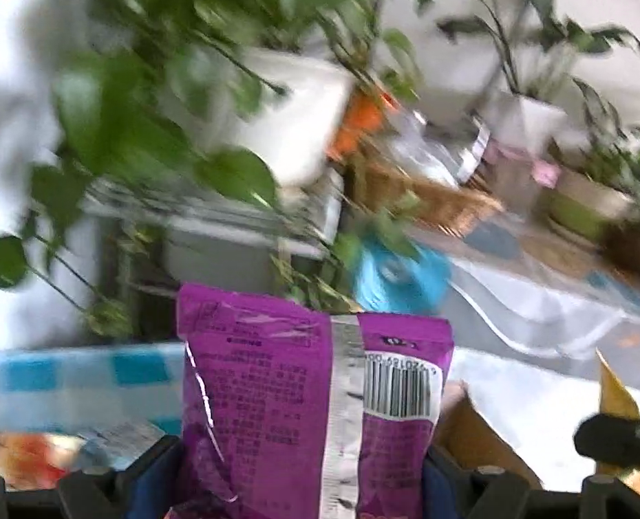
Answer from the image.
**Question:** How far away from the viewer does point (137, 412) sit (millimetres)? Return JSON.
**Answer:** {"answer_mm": 420}

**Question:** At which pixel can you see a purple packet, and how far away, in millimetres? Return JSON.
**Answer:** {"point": [307, 446], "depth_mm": 121}

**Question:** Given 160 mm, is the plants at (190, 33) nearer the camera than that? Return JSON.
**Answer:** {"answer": false}

